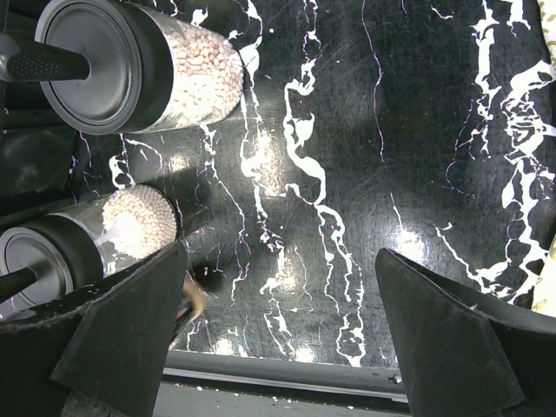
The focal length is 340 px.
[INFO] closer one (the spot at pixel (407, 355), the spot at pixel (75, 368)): The spot at pixel (75, 368)
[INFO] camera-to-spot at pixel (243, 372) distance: 0.34 meters
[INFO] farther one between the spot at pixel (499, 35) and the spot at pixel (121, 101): The spot at pixel (499, 35)
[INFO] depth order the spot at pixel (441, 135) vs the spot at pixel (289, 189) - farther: The spot at pixel (289, 189)
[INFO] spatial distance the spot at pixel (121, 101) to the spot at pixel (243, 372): 0.28 meters
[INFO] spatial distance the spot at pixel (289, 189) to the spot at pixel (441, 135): 0.11 meters
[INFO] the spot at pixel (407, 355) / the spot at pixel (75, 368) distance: 0.10 meters
